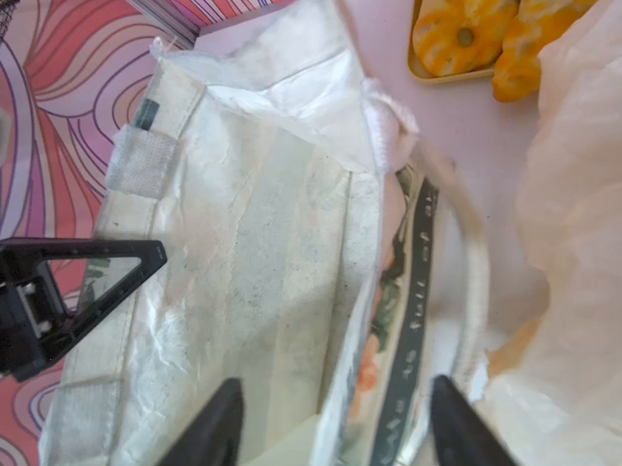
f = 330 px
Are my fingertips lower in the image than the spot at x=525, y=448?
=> no
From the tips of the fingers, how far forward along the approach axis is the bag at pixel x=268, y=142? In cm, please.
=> 18.1
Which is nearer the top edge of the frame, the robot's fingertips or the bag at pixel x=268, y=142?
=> the bag at pixel x=268, y=142
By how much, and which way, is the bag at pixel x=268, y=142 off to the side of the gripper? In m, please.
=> 0.048 left
